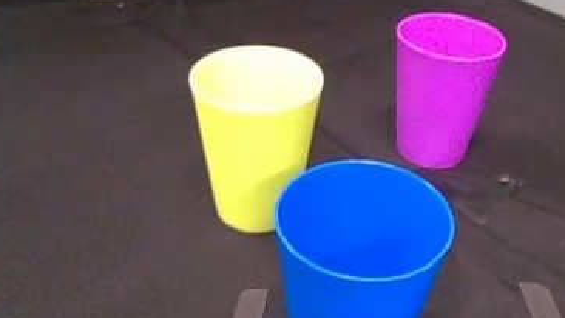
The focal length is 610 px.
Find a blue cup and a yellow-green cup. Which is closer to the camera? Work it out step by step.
Blue cup: at (365, 227), depth ~ 25.5 cm
Yellow-green cup: at (253, 91), depth ~ 32.1 cm
Depths: 25.5 < 32.1
Closer to the camera: blue cup
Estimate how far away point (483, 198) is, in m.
0.356
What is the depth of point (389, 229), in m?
0.251
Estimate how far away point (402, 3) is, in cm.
60.4
